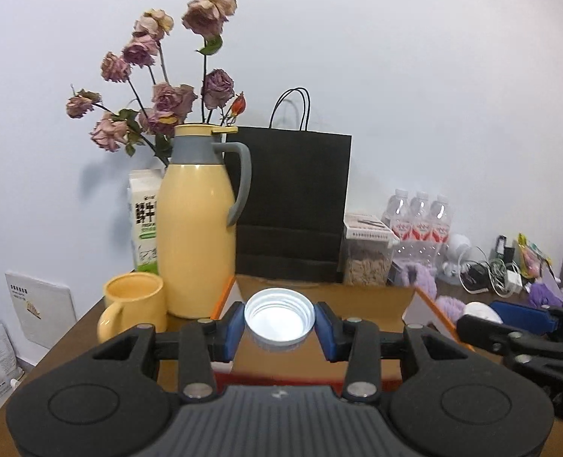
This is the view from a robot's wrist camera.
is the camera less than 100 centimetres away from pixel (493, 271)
Yes.

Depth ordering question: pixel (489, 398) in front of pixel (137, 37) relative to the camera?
Yes.

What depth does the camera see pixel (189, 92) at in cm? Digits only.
42.3

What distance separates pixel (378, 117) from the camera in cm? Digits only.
61.6

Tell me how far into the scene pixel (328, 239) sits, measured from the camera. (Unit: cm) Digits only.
56.7

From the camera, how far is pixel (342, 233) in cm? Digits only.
56.2

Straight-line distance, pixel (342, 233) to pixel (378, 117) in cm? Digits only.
30.7

